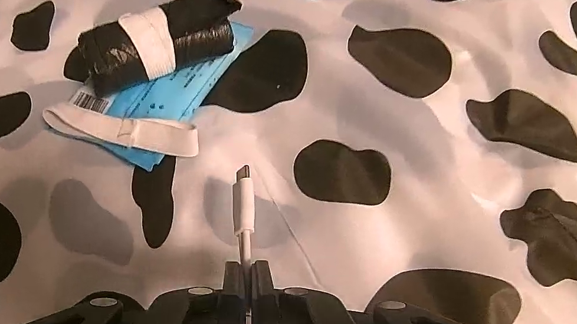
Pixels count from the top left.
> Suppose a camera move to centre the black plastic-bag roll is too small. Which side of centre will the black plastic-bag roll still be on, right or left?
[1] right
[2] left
[2] left
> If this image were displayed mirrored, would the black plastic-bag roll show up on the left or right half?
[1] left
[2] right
[2] right
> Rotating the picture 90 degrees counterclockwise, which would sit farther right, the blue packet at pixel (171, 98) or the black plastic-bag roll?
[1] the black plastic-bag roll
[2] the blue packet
[2] the blue packet
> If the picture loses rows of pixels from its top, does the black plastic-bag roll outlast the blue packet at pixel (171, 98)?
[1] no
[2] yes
[1] no
